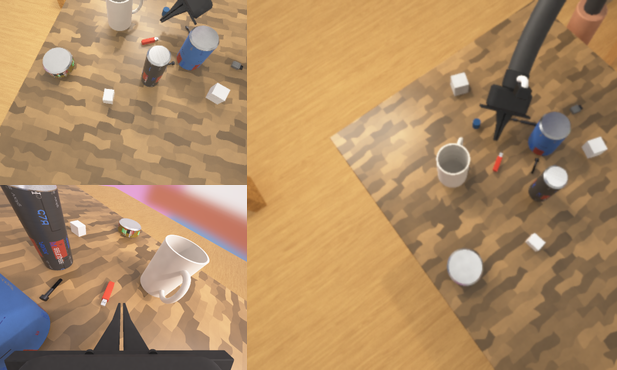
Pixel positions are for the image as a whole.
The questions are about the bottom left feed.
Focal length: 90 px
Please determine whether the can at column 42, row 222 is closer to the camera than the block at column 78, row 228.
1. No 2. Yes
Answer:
2
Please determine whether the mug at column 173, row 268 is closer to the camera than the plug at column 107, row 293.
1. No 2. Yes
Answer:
2
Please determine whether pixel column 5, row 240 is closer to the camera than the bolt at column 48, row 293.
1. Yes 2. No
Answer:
2
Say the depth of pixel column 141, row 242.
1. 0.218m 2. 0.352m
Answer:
2
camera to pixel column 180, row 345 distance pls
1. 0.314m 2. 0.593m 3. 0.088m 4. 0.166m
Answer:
4
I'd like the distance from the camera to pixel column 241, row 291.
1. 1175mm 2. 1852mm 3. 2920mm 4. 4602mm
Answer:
2
